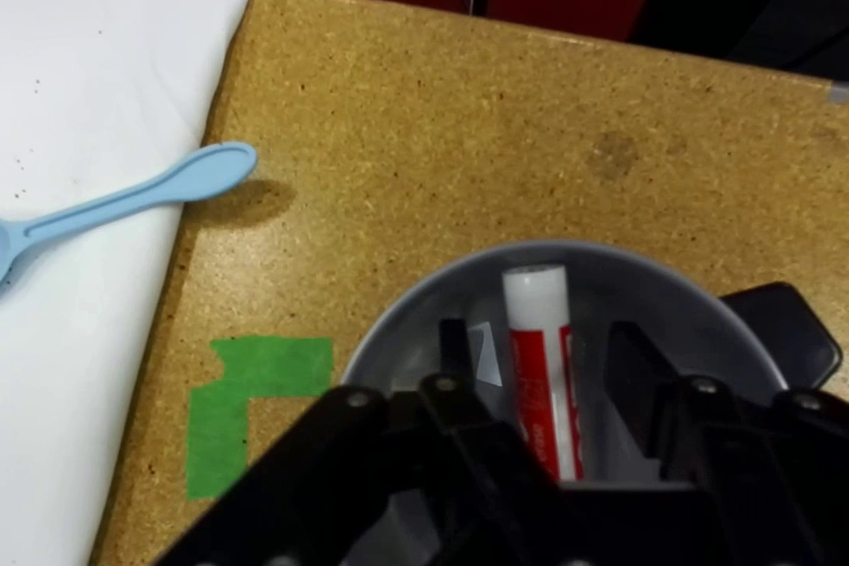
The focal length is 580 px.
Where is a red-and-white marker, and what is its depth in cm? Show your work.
Location: (534, 284)
Opposite edges: (515, 376), (571, 371)
Size in pixels = sqrt((571 - 515)**2 + (376 - 371)**2) = 56 px
Actual size ~ 1.5 cm
Depth = focal length * actual size / size in pixels = 580 * 1.5 / 56 = 15.5 cm
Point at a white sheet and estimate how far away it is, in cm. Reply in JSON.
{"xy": [76, 80], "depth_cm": 23.6}
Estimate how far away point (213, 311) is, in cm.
21.7
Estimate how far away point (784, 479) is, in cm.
9.0
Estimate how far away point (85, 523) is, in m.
0.199
